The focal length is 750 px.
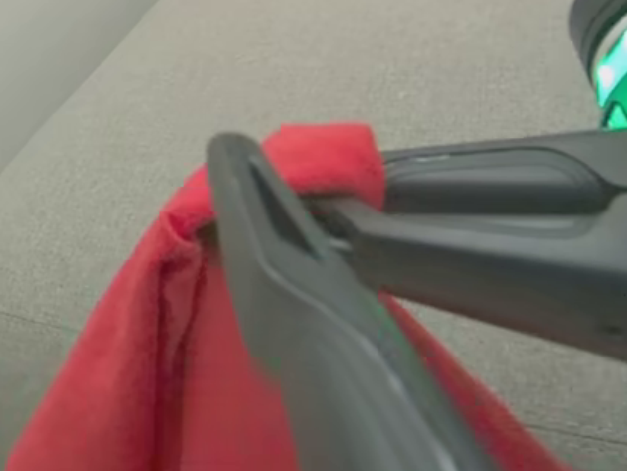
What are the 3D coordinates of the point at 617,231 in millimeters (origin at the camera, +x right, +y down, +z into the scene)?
(49, -2, 144)

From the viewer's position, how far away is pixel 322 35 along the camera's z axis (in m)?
0.610

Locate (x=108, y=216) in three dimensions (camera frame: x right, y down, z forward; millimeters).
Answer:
(-125, -10, 462)

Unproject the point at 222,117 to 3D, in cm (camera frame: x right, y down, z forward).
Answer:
(-6.0, -8.2, 52.5)

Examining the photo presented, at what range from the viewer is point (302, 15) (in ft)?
2.121

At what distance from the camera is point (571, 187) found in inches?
5.93

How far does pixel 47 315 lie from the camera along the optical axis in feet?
1.404

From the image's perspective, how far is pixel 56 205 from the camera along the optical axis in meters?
0.481

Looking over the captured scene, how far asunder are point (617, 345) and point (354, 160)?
52mm

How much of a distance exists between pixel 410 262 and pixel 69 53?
103.7 cm

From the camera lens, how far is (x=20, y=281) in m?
0.443

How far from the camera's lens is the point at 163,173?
48.7 cm

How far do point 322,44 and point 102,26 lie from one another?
684mm

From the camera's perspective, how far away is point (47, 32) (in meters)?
1.003

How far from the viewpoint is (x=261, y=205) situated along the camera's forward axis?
95mm
